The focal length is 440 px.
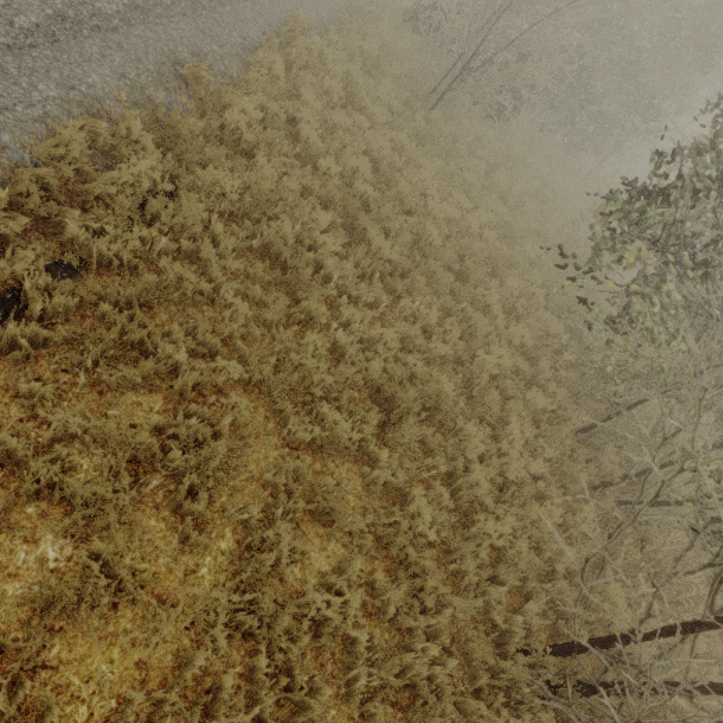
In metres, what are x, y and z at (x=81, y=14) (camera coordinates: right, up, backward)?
(-3.82, 4.76, -6.06)

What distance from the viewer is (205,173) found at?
5.98 metres

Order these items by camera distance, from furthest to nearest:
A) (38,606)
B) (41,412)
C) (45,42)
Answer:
(45,42) → (41,412) → (38,606)

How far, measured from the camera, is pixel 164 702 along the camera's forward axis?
3392 mm

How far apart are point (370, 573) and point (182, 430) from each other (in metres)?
2.67

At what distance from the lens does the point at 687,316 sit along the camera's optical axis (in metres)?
7.76

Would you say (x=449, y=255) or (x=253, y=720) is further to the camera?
(x=449, y=255)

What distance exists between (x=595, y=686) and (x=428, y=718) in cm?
195

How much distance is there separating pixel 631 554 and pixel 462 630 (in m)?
4.06

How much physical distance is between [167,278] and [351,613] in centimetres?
403

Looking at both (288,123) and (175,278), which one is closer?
(175,278)

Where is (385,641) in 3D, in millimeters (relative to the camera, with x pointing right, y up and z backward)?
(270, -2971, -4838)

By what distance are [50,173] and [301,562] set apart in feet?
15.9

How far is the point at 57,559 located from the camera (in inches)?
143

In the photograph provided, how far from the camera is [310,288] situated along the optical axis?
250 inches

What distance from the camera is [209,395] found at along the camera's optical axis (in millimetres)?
5074

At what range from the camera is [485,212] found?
13.1 metres

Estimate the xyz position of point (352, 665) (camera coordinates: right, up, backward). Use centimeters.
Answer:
(-8, -290, -437)

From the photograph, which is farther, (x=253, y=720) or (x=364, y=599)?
(x=364, y=599)

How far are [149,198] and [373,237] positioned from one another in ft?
11.7

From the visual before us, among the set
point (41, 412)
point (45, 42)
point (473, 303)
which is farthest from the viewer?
point (473, 303)

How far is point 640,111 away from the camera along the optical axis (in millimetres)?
20840

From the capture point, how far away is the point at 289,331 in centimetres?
589
